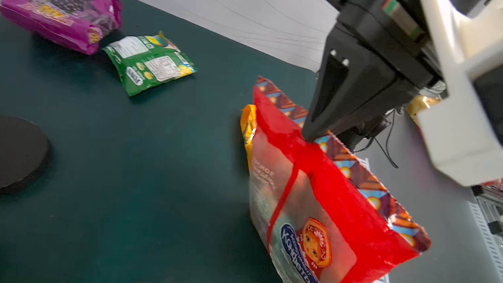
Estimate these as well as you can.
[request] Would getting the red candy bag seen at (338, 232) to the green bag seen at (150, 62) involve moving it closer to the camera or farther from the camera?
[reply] farther
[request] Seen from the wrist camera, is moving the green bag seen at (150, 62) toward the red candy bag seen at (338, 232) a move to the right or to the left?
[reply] right
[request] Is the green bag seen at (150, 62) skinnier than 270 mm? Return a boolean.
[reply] true
